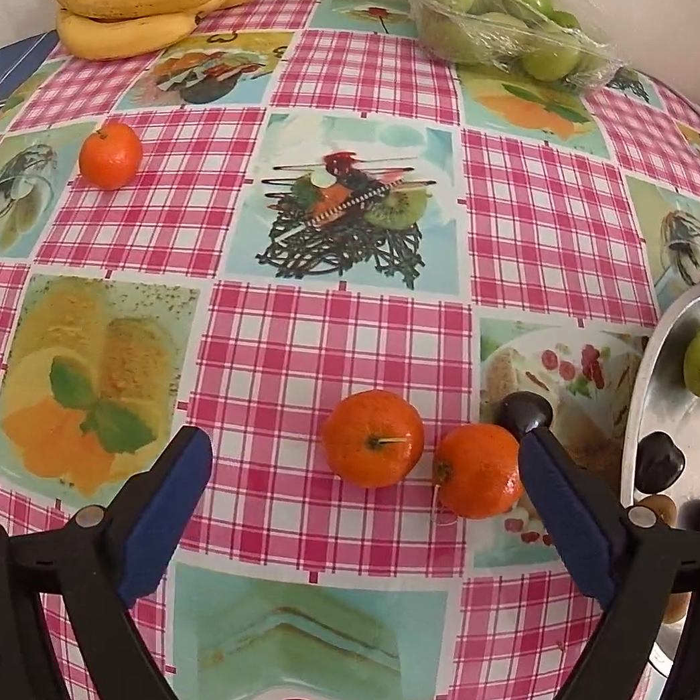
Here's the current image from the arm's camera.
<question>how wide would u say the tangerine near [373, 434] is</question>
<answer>The tangerine near [373, 434] is approximately 3.5 centimeters in width.</answer>
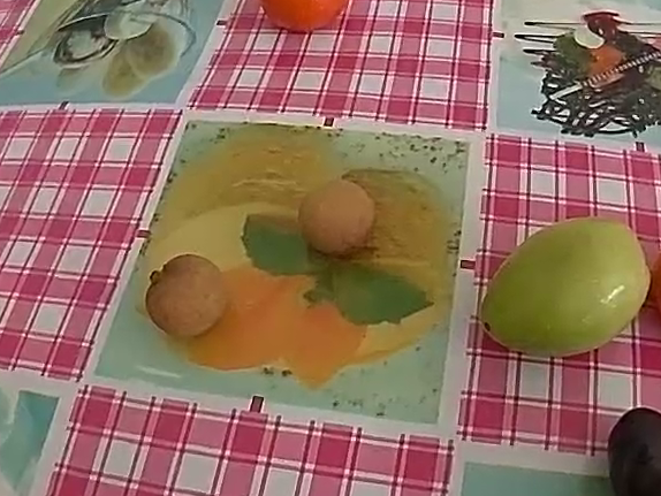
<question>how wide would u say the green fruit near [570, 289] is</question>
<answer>The green fruit near [570, 289] is approximately 3.7 centimeters in width.</answer>
